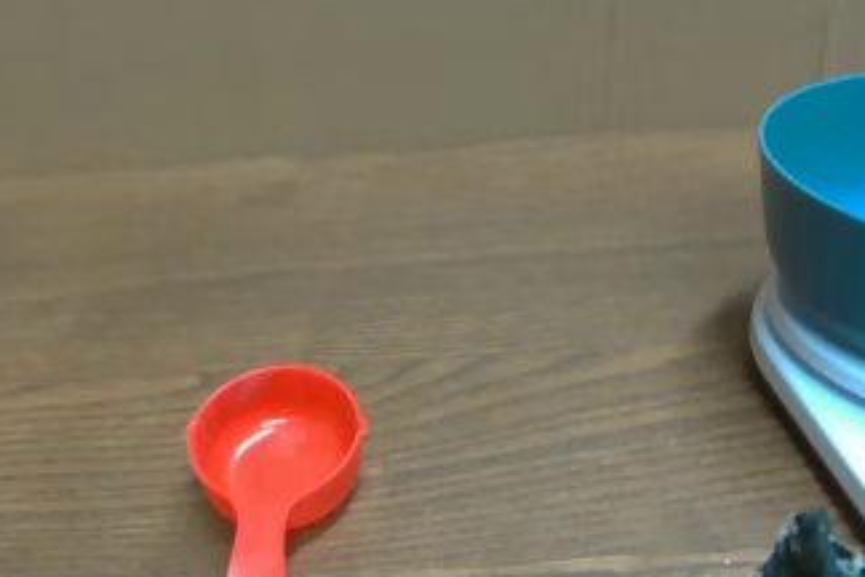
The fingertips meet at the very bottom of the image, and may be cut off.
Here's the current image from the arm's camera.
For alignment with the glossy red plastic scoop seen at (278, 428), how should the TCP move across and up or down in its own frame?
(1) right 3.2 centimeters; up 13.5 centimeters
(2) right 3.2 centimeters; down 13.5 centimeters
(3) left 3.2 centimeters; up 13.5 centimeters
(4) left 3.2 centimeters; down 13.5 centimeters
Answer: (4) left 3.2 centimeters; down 13.5 centimeters
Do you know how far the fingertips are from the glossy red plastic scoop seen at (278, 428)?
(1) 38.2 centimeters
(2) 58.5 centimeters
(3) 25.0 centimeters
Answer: (3) 25.0 centimeters
